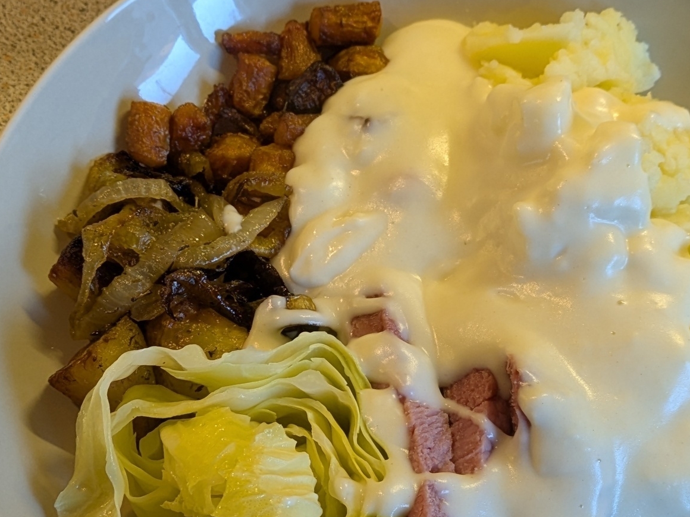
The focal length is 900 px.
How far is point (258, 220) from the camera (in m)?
0.267
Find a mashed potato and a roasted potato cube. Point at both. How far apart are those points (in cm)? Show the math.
Mashed potato: at (676, 198), depth ≈ 26.6 cm
Roasted potato cube: at (101, 361), depth ≈ 24.9 cm
Gap in the image plane ≈ 17.2 cm
Depth gap = 26.6 - 24.9 = 1.7 cm
Distance = √(gap in the image plane² + depth gap²) = √(17.2² + 1.7²) = 17.3 cm
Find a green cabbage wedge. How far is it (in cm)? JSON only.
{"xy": [219, 502], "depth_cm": 23.2}
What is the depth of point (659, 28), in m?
0.300
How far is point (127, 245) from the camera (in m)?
0.255
